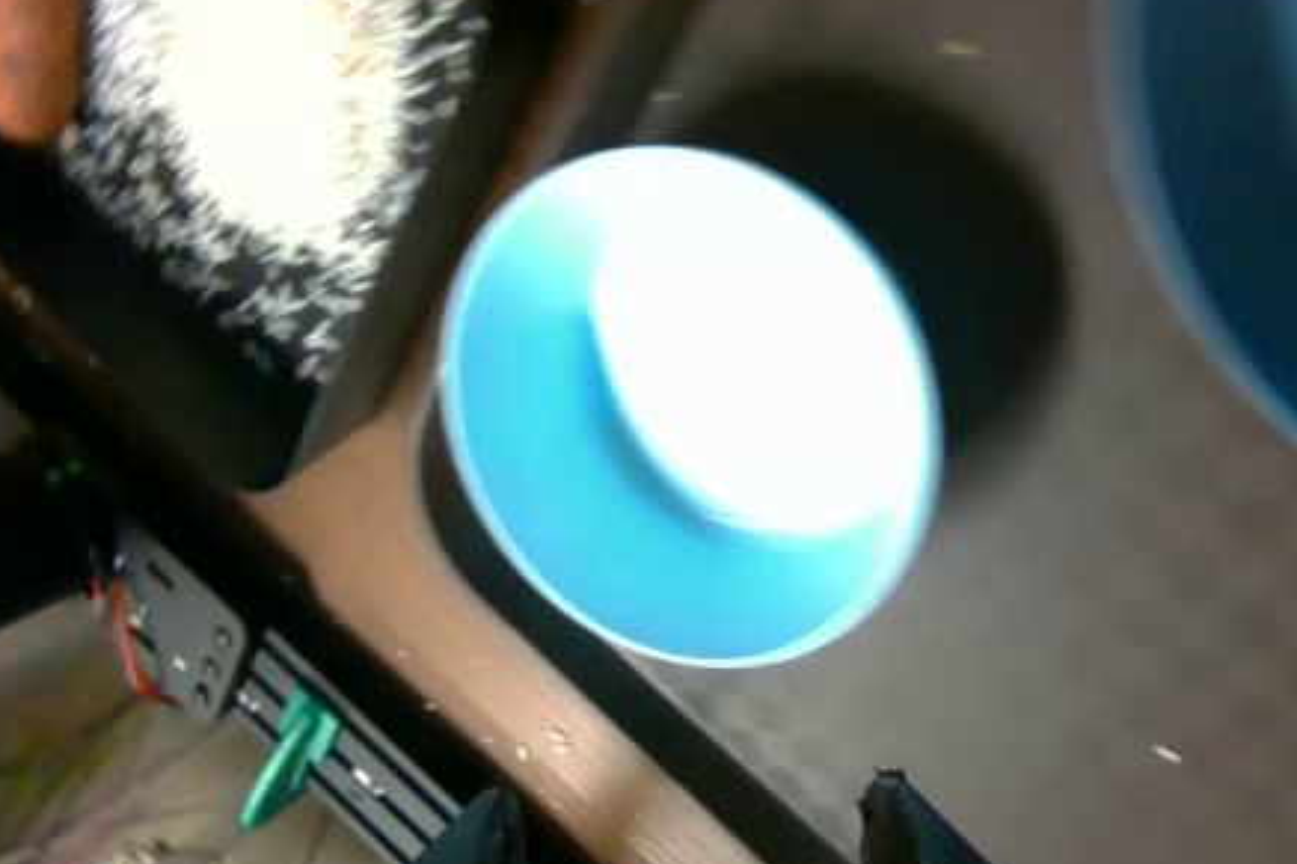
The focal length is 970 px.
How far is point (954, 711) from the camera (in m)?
0.262
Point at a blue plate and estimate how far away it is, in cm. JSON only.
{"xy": [713, 592], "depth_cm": 25.5}
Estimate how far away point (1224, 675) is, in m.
0.226
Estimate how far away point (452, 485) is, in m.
0.310
